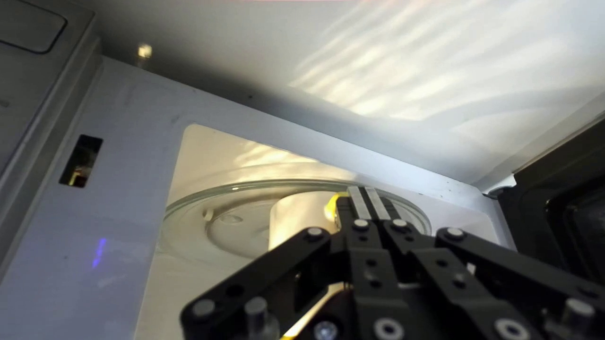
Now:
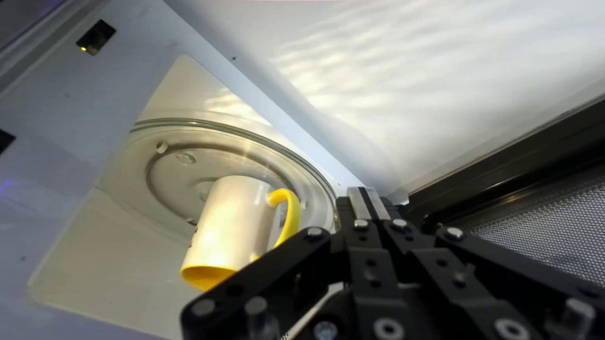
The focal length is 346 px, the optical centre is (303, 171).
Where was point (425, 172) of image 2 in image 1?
[529, 141]
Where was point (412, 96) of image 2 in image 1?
[490, 62]
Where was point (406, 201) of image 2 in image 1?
[512, 182]
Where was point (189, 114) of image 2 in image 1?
[221, 177]
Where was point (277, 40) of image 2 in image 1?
[292, 60]
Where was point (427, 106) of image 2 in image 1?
[514, 67]
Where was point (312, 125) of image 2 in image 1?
[366, 134]
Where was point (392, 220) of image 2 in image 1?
on the gripper
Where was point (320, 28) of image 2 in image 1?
[339, 27]
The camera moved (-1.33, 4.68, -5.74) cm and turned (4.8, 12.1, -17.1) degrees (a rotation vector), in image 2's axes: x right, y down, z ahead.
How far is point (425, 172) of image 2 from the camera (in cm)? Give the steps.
In image 1: (529, 141)
Lens distortion: small
Without the rotation = (529, 141) rotated by (-4.8, -12.1, 17.1) degrees = (433, 222)
Disparity in y = 222 − 172 = 50 px
Pixels from centre = 222 − 171 = 51 px
Depth = (focal length × move down − pixels from centre × move ahead) / disparity = (346 × 4.68 − 51 × (-5.74)) / 50 = (1619.28 − (-292.74)) / 50 = 1912.02 / 50 = 38.2 cm
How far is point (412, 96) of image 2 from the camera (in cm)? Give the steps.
In image 1: (490, 62)
Lens distortion: small
Without the rotation = (490, 62) rotated by (-4.8, -12.1, 17.1) degrees = (419, 144)
Disparity in y = 144 − 96 = 48 px
Pixels from centre = 144 − 171 = -27 px
Depth = (focal length × move down − pixels from centre × move ahead) / disparity = (346 × 4.68 − (-27) × (-5.74)) / 48 = (1619.28 − 154.98) / 48 = 1464.3 / 48 = 30.5 cm
